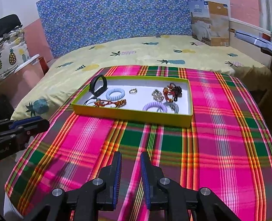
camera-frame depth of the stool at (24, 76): 29.8 inches
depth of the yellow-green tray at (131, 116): 10.6 inches
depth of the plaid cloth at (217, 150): 7.9 inches
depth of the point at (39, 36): 41.9 inches
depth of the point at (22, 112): 22.7 inches
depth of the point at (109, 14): 45.4 inches
